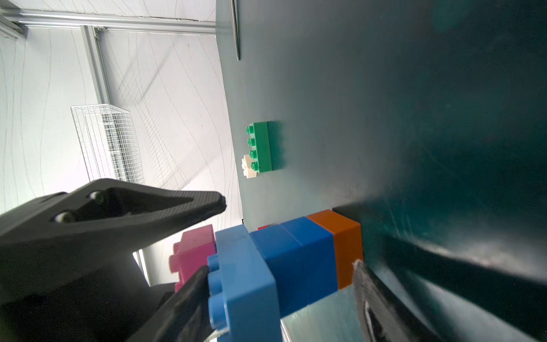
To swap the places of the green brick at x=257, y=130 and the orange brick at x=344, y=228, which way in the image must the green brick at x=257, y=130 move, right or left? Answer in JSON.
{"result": "right"}
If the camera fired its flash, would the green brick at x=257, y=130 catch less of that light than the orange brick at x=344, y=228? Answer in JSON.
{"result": "yes"}
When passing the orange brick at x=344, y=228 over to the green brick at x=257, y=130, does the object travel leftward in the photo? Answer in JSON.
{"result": "yes"}
